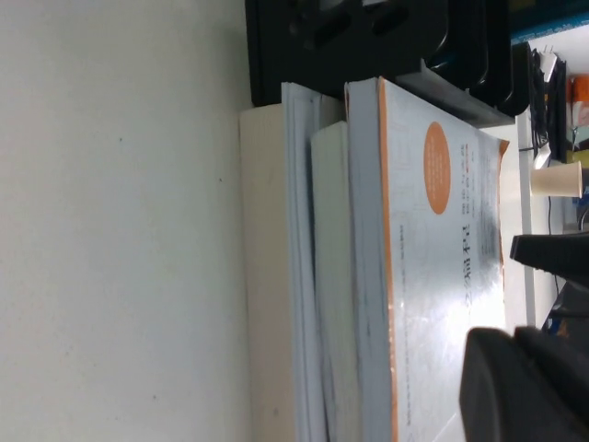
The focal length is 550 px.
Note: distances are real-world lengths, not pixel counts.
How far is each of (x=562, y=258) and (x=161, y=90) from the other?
377 mm

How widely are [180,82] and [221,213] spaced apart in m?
0.069

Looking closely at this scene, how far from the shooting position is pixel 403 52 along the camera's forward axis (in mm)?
276

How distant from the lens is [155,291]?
0.824 feet

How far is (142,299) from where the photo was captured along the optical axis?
0.801 ft

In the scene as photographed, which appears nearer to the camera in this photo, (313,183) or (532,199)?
(313,183)

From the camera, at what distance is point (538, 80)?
48.72 inches

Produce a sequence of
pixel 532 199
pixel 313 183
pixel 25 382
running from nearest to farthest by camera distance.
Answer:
1. pixel 25 382
2. pixel 313 183
3. pixel 532 199

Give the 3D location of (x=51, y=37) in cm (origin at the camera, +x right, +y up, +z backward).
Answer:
(-9.4, 7.5, -21.9)

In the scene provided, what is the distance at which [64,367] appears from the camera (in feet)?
0.692

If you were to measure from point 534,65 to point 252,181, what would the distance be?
3.614 ft

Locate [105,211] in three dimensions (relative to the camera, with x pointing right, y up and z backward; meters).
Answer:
(-0.077, 0.007, -0.232)

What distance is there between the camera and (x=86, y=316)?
0.220 metres

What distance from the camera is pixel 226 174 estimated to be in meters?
0.301

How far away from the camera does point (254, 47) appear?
1.045 feet

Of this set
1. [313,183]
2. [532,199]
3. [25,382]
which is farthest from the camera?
[532,199]

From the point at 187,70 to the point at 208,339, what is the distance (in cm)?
13.6

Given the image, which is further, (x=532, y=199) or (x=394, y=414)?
(x=532, y=199)

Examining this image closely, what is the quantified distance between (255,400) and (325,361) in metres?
0.051

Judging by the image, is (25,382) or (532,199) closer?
(25,382)

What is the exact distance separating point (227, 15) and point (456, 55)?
0.148 m

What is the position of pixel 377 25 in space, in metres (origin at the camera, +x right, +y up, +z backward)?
(0.045, 0.105, -0.288)

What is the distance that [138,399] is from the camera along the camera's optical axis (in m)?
0.238
